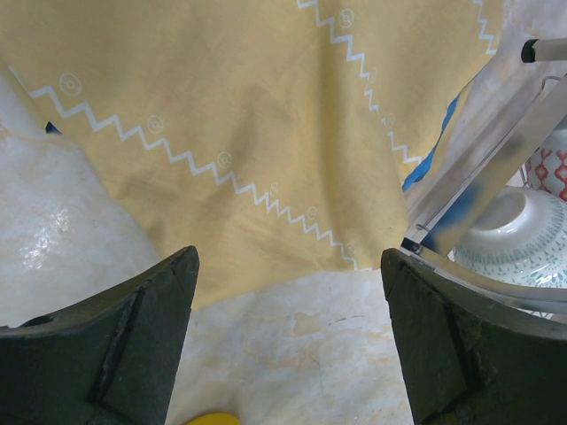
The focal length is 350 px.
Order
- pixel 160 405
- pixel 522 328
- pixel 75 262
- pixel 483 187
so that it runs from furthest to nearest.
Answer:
pixel 483 187, pixel 75 262, pixel 160 405, pixel 522 328

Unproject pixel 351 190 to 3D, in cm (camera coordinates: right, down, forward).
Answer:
(4.9, -1.7, 27.0)

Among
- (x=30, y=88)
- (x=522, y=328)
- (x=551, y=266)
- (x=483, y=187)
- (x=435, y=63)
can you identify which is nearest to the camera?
(x=522, y=328)

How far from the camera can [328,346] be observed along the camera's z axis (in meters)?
0.381

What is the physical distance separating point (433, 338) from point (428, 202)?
30.9 centimetres

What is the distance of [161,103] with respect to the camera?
0.216m

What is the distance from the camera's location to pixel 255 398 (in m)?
0.357

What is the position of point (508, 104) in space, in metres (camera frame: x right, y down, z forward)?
(0.249, -0.123, 0.385)

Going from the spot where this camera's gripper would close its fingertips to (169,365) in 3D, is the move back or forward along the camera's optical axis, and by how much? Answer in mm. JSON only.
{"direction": "back", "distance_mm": 34}

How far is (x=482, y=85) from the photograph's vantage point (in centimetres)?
35.7

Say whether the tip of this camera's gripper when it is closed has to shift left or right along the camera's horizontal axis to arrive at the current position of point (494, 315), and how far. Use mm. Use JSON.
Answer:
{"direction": "right", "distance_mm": 46}

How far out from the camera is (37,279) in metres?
0.227

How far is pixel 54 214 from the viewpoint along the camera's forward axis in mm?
219

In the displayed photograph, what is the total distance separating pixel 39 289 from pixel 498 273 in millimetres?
344

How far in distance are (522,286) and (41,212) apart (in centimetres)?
31.2

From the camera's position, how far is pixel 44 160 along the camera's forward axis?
20.7 centimetres

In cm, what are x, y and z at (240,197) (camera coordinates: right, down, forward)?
(-3.3, -1.1, 24.3)

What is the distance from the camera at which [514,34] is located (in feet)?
1.162

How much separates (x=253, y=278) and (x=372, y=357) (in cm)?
24.4

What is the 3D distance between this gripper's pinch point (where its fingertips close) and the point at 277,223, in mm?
132

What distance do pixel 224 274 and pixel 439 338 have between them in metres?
0.178

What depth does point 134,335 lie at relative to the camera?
8.9 centimetres

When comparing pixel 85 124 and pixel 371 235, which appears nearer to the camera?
pixel 85 124

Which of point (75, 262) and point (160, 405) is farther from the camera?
point (75, 262)

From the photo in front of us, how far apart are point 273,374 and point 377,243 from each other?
0.182 m

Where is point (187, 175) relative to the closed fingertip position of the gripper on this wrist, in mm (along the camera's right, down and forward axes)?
(-69, -45, 85)

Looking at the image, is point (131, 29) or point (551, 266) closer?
point (131, 29)
